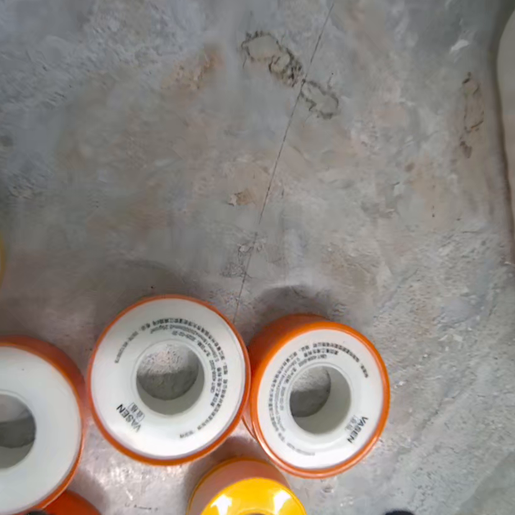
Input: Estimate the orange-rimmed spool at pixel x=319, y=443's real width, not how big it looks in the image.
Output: 7.1 cm
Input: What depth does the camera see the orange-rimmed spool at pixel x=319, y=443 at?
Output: 20.7 cm
